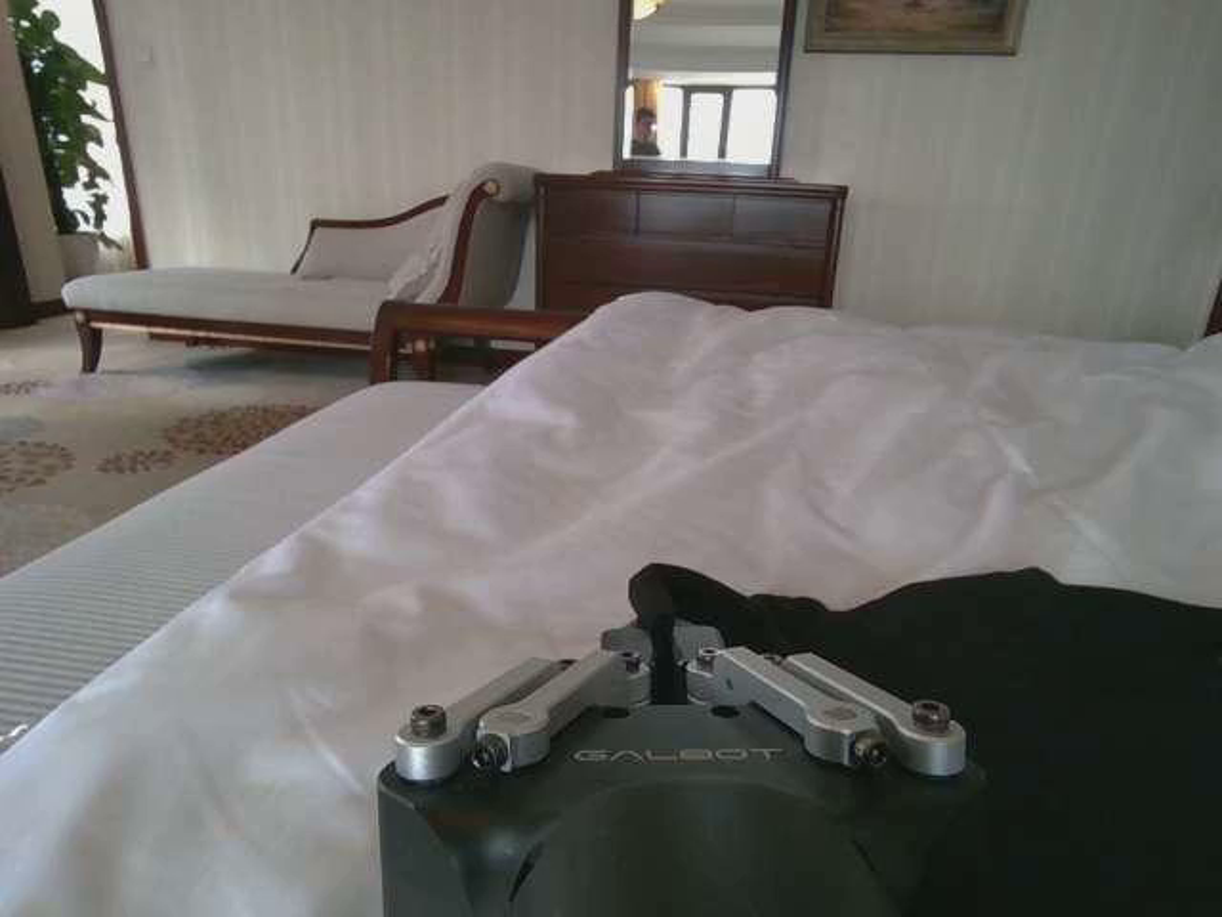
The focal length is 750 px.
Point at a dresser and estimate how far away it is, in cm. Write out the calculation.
Location: (753, 243)
Endpoints: (537, 241), (839, 241)
Span in the image = 839 − 537 = 302 px
True span ≈ 114.5 cm
Depth = focal length × true span ÷ span in the image = 750 × 114.5 ÷ 302 = 284.4 cm
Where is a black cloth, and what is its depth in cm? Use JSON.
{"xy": [1083, 692], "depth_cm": 31.9}
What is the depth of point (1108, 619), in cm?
37.1
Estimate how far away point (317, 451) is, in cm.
110.7
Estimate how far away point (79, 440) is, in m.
2.407
